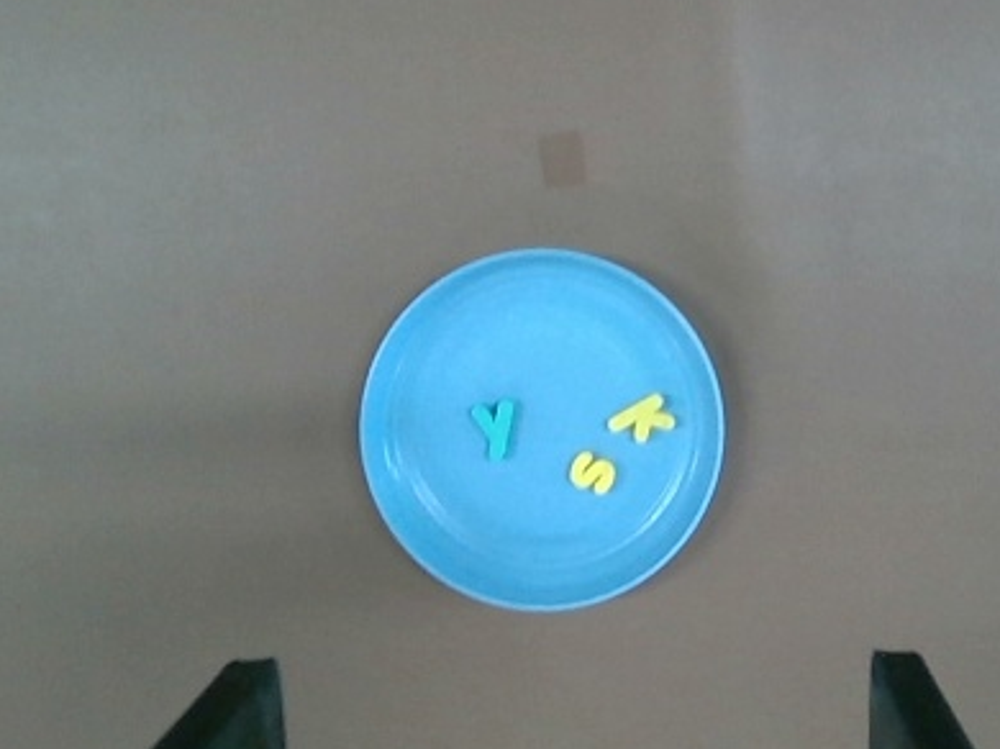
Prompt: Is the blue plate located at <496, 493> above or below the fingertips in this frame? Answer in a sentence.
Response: The blue plate located at <496, 493> appears above the fingertips in the frame.

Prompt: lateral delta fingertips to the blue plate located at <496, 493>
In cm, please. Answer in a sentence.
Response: To line the gripper up with the blue plate located at <496, 493>, it needs to move 7.3 centimeters to the left.

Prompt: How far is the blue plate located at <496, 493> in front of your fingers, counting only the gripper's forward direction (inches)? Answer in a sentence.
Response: The along-axis distance from the fingertips to the blue plate located at <496, 493> works out to 15.3 inches.

